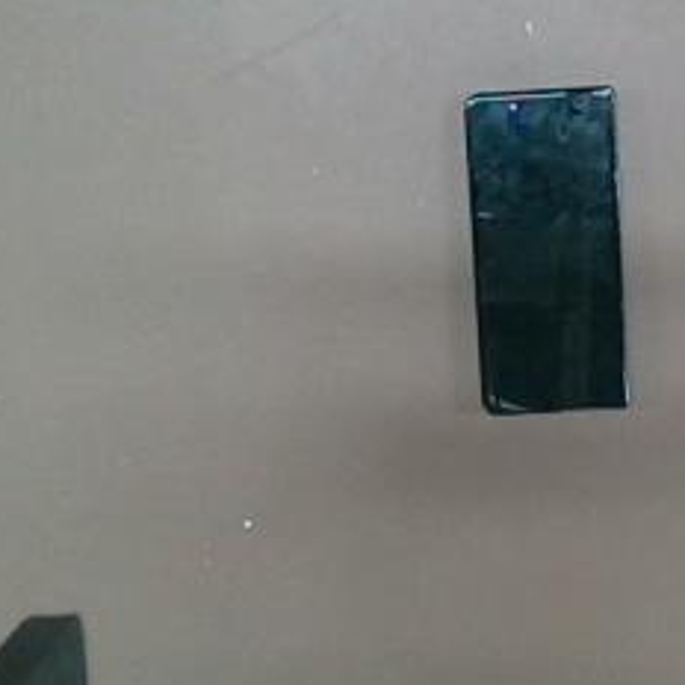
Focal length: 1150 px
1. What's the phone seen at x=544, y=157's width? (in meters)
That'd be about 0.070 m.
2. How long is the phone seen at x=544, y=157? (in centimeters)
It comes to about 15.7 cm.
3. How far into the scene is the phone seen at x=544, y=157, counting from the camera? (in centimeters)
54.6 cm.
